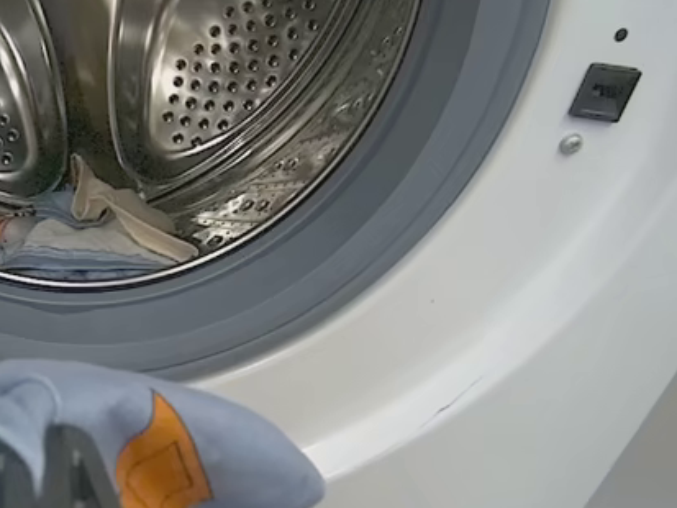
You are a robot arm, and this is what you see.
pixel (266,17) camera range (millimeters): 660
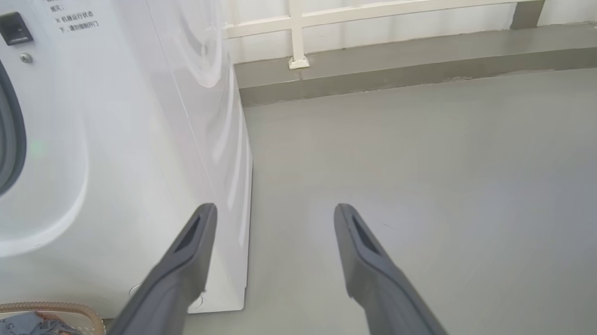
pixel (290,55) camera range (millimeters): 1056
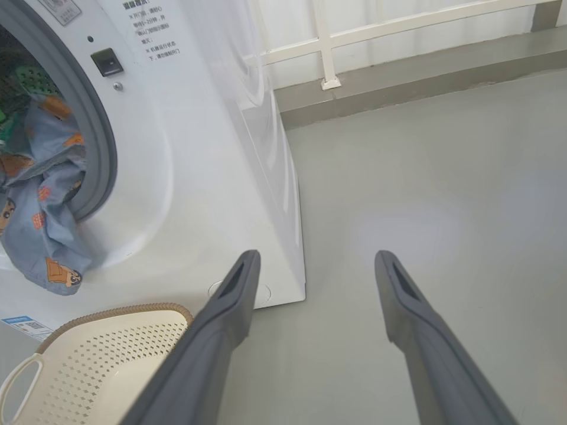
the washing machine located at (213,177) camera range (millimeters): 346
